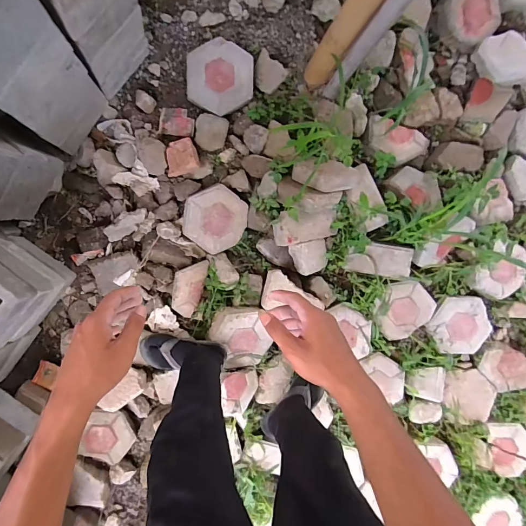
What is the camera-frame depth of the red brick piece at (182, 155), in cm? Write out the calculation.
Edges: (182, 138), (182, 175)
True size across the view ≈ 11.7 cm
Apparent size = 175 - 138 = 37 px
Focal length ≈ 340 px
Depth = focal length * true size / apparent size = 340 * 11.7 / 37 = 107.5 cm
